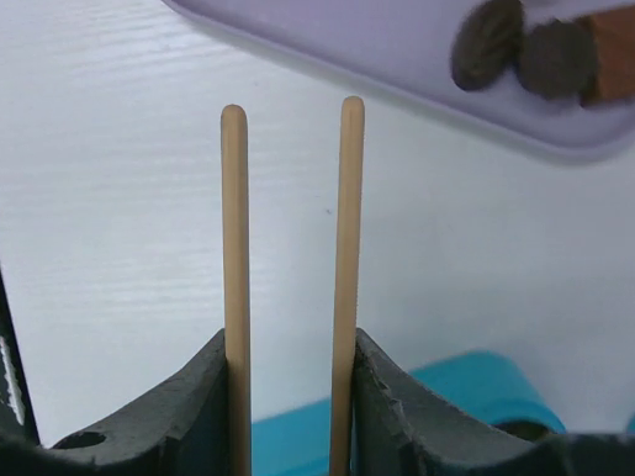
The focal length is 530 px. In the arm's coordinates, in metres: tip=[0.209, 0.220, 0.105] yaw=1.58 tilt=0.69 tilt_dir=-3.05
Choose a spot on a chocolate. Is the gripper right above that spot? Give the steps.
Chocolate: at (486, 45)
Going straight down, the gripper lands at: (307, 272)
Error right in the image ~ 0.069 m
Error up in the image ~ 0.093 m
Image right, in the arm's axes = (cos(yaw), sin(yaw)) = (cos(1.58), sin(1.58)) = (-0.009, 1.000)
Image up, in the arm's axes = (-sin(yaw), cos(yaw)) = (-1.000, -0.009)
Move = error right * image right + error up * image up = 0.069 * (-0.009, 1.000) + 0.093 * (-1.000, -0.009) = (-0.094, 0.068) m
New position = tip + move = (0.209, 0.220) + (-0.094, 0.068) = (0.115, 0.288) m
Distance to move = sqrt((-0.094)**2 + 0.068**2) = 0.116 m
Lined up (within 0.02 m)? 0.116 >= 0.02, so no
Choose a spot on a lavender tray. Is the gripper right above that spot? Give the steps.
Lavender tray: at (374, 28)
Going straight down, the gripper lands at: (307, 272)
Error right in the image ~ 0.027 m
Error up in the image ~ 0.104 m
Image right, in the arm's axes = (cos(yaw), sin(yaw)) = (cos(1.58), sin(1.58)) = (-0.009, 1.000)
Image up, in the arm's axes = (-sin(yaw), cos(yaw)) = (-1.000, -0.009)
Move = error right * image right + error up * image up = 0.027 * (-0.009, 1.000) + 0.104 * (-1.000, -0.009) = (-0.104, 0.026) m
New position = tip + move = (0.209, 0.220) + (-0.104, 0.026) = (0.105, 0.246) m
Distance to move = sqrt((-0.104)**2 + 0.026**2) = 0.107 m
Lined up (within 0.02 m)? 0.107 >= 0.02, so no
